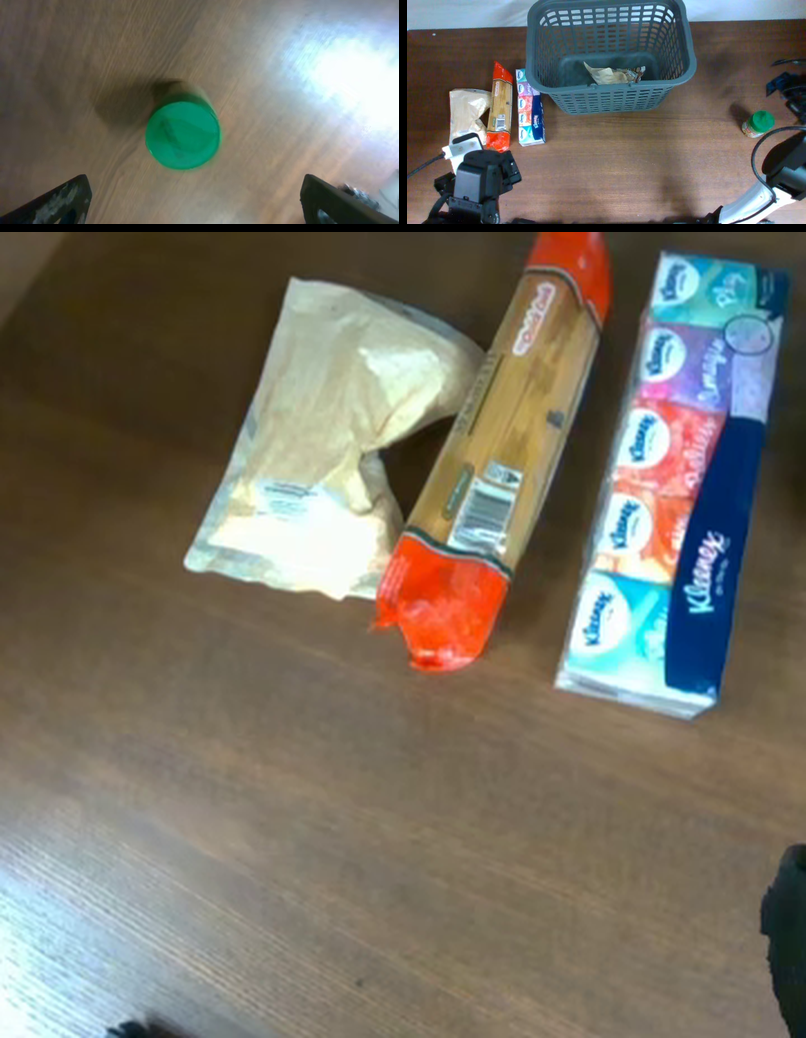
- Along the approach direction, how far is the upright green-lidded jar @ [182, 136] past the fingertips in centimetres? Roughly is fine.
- 8 centimeters more.
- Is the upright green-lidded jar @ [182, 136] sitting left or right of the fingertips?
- Left.
